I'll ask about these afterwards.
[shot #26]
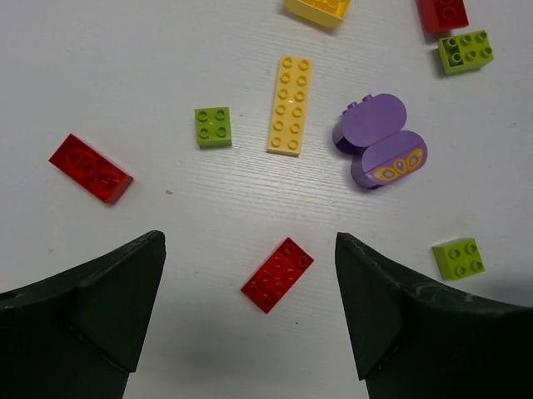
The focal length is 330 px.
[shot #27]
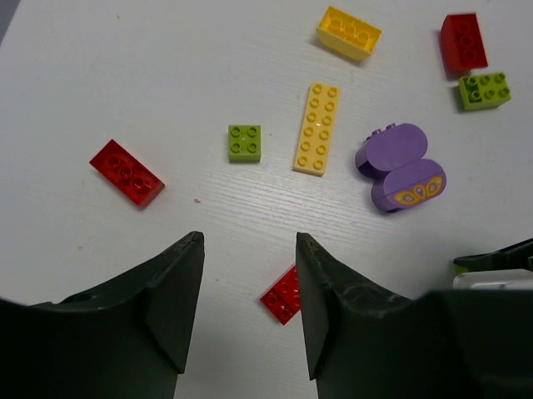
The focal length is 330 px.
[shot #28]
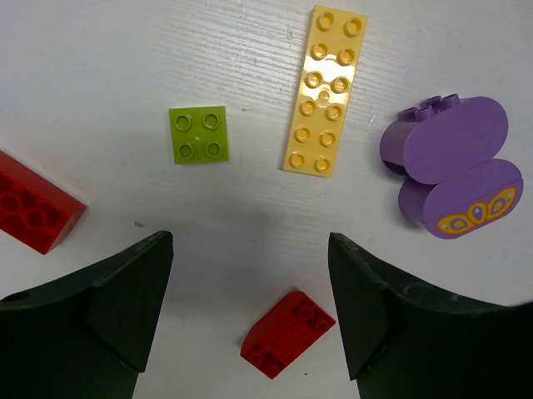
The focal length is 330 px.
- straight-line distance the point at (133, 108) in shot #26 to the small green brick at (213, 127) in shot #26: 8.7 cm
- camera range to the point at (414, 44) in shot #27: 36.4 cm
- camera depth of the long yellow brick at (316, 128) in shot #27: 33.4 cm
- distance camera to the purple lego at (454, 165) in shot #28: 18.7 cm
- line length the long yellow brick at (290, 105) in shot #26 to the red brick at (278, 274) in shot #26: 16.0 cm
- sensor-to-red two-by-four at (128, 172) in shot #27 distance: 31.2 cm
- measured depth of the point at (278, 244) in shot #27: 32.2 cm
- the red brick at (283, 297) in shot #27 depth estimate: 29.5 cm
